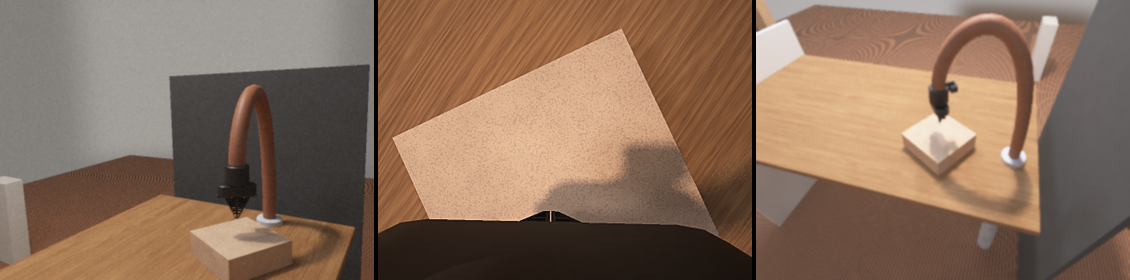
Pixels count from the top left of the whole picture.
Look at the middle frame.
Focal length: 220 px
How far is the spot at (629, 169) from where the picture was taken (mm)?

182 mm

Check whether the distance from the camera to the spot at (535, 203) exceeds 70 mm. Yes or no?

yes

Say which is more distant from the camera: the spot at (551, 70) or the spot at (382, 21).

the spot at (382, 21)

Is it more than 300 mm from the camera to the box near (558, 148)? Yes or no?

no

